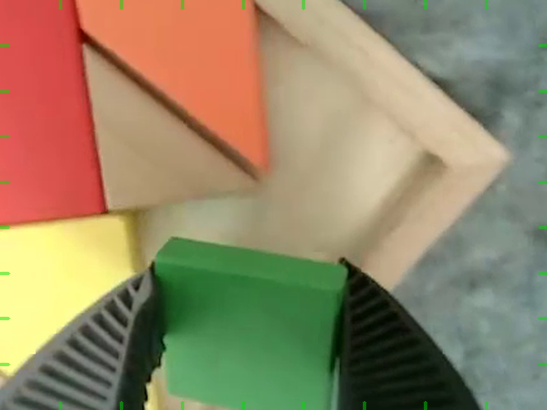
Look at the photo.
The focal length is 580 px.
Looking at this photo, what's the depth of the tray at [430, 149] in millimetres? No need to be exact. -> 117
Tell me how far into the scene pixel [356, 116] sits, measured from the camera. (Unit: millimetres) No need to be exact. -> 119
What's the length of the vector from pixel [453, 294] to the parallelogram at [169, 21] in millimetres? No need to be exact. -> 80
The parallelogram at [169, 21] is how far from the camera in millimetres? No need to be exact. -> 109
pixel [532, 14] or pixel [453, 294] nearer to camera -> pixel [532, 14]
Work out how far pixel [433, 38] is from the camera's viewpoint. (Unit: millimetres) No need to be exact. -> 104
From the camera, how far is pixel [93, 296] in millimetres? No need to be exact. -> 122
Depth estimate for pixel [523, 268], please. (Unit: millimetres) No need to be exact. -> 123
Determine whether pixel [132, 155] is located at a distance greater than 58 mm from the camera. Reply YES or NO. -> YES
